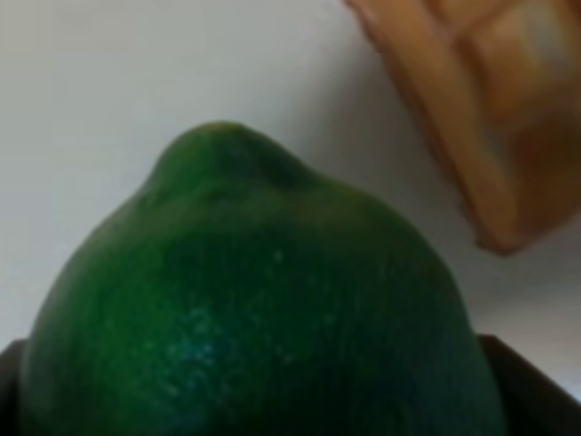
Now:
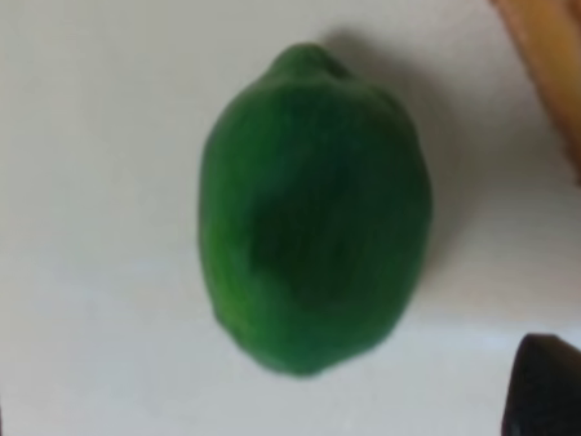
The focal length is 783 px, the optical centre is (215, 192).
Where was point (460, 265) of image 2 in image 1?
hidden
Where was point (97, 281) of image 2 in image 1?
out of view
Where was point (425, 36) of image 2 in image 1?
[300, 70]
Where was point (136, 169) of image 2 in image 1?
out of view
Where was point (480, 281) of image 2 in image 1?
hidden
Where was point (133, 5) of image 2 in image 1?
out of view
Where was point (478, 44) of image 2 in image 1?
[361, 79]
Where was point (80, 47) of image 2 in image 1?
out of view
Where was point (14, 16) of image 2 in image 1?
out of view
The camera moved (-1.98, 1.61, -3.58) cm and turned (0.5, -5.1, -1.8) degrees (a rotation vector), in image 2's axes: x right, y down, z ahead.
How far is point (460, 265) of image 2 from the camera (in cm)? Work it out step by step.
Match in image 1: hidden, so can't triangulate
Estimated depth ≈ 21.1 cm
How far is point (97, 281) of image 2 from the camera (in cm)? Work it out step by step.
Match in image 1: out of view, so can't triangulate
Estimated depth ≈ 23.0 cm
